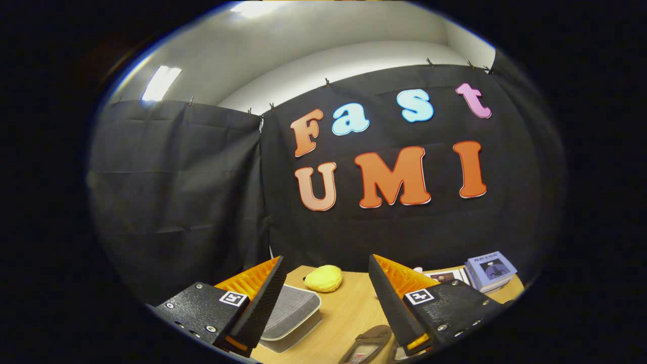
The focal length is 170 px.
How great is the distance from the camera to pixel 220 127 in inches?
39.91

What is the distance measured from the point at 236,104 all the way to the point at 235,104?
1.93 inches

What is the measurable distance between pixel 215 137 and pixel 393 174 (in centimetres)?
124.3

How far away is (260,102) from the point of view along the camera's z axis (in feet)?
5.184

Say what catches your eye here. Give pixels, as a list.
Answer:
- blue book (490, 270)
- flat booklet (447, 276)

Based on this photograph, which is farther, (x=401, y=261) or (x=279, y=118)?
(x=279, y=118)

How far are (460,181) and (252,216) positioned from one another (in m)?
1.356

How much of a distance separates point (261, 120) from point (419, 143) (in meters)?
1.362

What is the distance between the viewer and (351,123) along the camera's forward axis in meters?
0.933

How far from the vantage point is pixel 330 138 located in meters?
1.002

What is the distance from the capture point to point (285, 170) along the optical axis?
1194 mm

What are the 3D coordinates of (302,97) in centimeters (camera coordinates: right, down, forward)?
(-21.1, -85.0, 114.2)

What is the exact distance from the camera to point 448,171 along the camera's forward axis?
0.669 metres

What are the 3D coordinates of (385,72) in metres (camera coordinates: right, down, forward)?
(0.381, -0.897, 0.789)

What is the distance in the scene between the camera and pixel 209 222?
2.753 ft

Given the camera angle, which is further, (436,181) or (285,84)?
(285,84)

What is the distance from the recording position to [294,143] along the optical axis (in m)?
1.154

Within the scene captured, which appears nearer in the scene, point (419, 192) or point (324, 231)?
point (419, 192)
